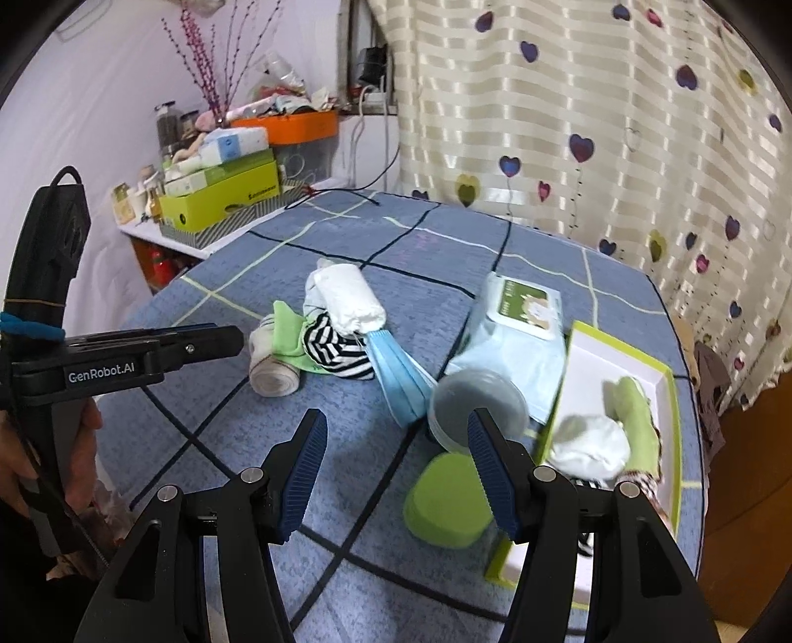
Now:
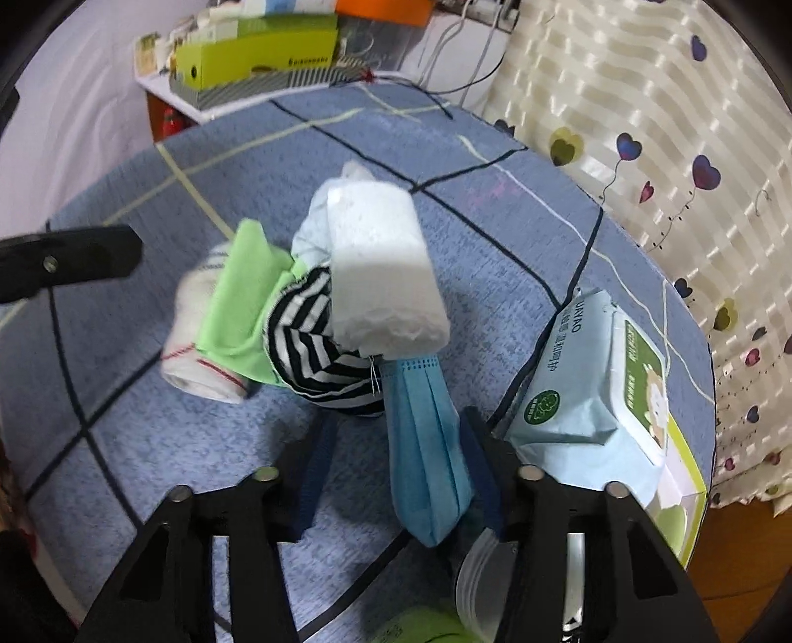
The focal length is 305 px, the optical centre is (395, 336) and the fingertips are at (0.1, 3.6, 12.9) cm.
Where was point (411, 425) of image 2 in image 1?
[388, 369]
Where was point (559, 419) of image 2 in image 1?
[471, 340]
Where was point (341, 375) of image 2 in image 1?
[348, 356]
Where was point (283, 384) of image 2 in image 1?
[318, 369]
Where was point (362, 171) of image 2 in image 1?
[328, 262]
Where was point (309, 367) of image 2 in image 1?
[329, 358]
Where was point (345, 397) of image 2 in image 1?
[352, 367]
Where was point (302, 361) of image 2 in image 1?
[324, 356]
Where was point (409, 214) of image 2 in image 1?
[363, 278]
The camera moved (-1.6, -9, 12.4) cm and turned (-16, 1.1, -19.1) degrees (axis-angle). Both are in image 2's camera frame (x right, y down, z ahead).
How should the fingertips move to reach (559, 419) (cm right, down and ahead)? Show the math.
Match in image 1: (471, 340)
Lens distortion: too large to triangulate
Depth by eye ≈ 13.6 cm
Right of the camera ≈ 8.4 cm
Down from the camera ≈ 4.3 cm
From the fingertips = (right, down, depth) − fingertips = (8.4, 4.3, 13.6) − (0.1, 3.6, 12.9) = (8.3, 0.7, 0.7) cm
Is that point where the fingertips would close? no
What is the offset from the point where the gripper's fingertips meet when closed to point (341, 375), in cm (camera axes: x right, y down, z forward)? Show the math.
Match in image 1: (348, 356)
Lens distortion: small
Without the rotation = (348, 356) rotated by (16, -1.1, 19.1) degrees = (351, 253)
Shift in y = 253 − 375 = -122 px
Pixels from centre = 253 − 336 = -83 px
Depth = (focal length × move down − pixels from centre × move ahead) ÷ shift = (305 × (-9) − (-83) × 12.4) ÷ (-122) = (-2745 − (-1029.2)) ÷ (-122) = -1715.8 ÷ (-122) = 14.1 cm
Right of the camera = (x − centre x) × depth ÷ focal length = (341 − 395) × 14.1 ÷ 305 = -2.5 cm
Down from the camera = (y − centre y) × depth ÷ focal length = (375 − 336) × 14.1 ÷ 305 = 1.8 cm
From the fingertips = (right, down, depth) − fingertips = (-2.5, 1.8, 14.1) − (0.1, 3.6, 12.9) = (-2.6, -1.8, 1.2) cm
Is that point where the fingertips would close? no
